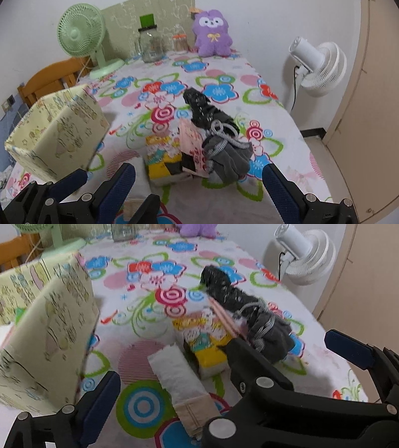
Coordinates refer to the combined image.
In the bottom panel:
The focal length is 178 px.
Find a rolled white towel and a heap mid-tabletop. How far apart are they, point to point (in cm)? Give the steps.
Rolled white towel: at (177, 374), depth ~ 15.2 cm
Heap mid-tabletop: at (269, 332), depth ~ 17.0 cm
Difference across the image ~ 10.2 cm
Depth difference = 17.0 - 15.2 = 1.8 cm
Straight-line distance = sqrt(difference across the image**2 + depth difference**2) = sqrt(10.2**2 + 1.8**2) = 10.4 cm
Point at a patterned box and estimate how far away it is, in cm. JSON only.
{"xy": [36, 325], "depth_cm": 9.2}
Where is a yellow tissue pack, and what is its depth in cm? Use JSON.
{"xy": [203, 342], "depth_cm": 16.9}
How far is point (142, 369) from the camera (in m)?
0.173
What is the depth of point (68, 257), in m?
0.163
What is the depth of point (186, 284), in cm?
29.3
